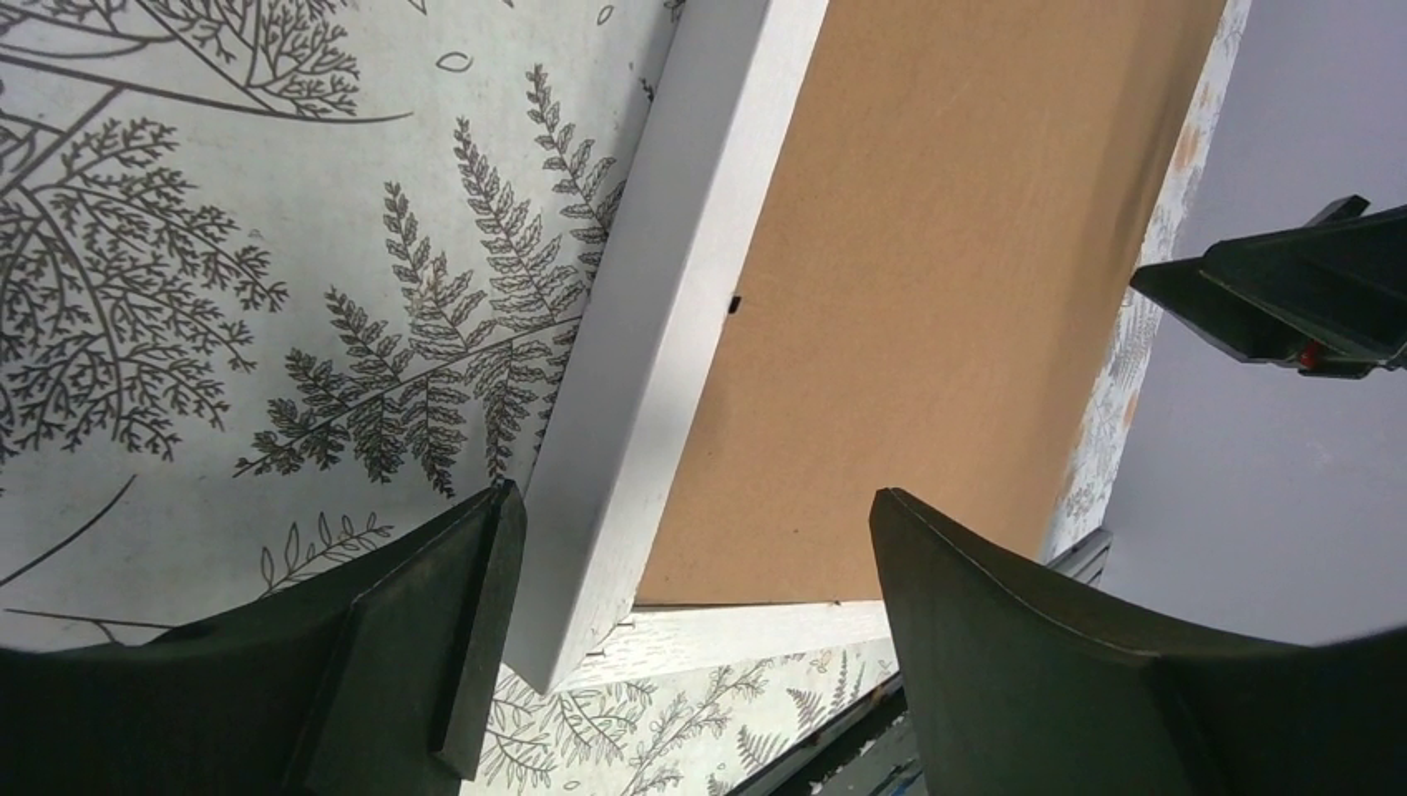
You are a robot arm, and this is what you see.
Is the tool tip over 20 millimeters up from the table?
yes

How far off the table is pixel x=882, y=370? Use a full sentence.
Measured up from the table, pixel x=882, y=370 is at 26 millimeters.

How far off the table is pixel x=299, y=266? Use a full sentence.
Relative to the table, the height of pixel x=299, y=266 is 0 millimeters.

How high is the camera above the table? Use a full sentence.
The camera is 127 millimeters above the table.

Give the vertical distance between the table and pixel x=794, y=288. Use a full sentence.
Relative to the table, the height of pixel x=794, y=288 is 24 millimeters.

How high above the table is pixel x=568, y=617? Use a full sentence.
Pixel x=568, y=617 is 29 millimeters above the table.

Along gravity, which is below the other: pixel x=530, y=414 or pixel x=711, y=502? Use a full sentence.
The one that's lower is pixel x=530, y=414.

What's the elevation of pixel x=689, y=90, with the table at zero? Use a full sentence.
Relative to the table, the height of pixel x=689, y=90 is 17 millimeters.

